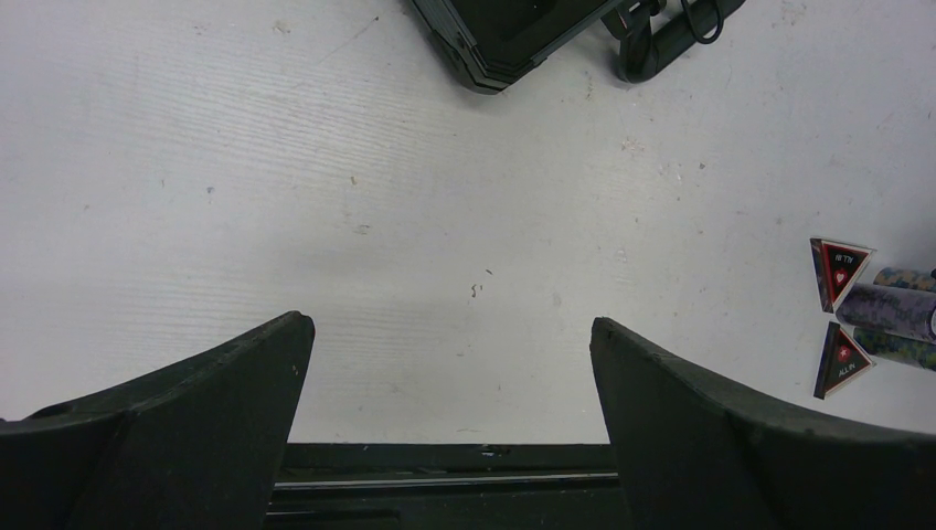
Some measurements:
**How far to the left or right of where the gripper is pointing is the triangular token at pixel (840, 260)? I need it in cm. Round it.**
33 centimeters right or so.

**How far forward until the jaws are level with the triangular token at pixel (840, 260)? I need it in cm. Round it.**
Looks like 19 centimeters.

